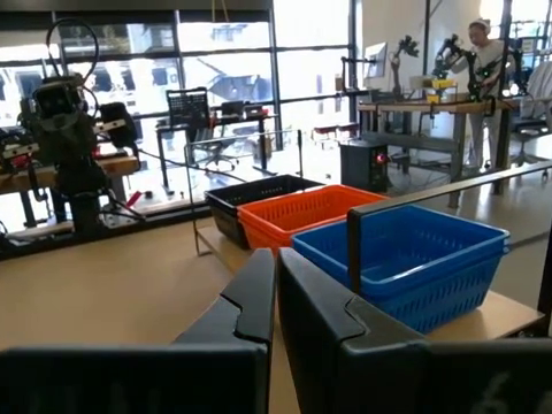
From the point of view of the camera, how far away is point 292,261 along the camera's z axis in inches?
3.76

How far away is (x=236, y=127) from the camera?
361.2cm

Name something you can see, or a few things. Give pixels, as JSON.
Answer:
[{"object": "blue basket", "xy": [404, 263]}]

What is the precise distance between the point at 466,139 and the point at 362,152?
0.873 m

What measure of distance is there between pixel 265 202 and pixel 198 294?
5.96 inches

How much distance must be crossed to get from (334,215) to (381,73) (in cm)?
349.9

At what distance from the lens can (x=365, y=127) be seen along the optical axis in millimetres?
3916

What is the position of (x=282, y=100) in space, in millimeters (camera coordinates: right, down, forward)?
(57, -1091, 3866)

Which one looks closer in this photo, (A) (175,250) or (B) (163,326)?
(B) (163,326)

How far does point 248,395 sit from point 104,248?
68.3 cm

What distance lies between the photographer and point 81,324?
42.9cm

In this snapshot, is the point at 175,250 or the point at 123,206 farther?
the point at 123,206

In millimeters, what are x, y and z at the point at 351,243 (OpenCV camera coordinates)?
(46, 23, 238)

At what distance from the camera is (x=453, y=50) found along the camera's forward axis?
299.6 cm

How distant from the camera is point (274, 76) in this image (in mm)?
3808

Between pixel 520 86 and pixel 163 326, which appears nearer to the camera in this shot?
pixel 163 326

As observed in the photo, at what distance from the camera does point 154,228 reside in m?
0.734

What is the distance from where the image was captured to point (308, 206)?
0.527 meters
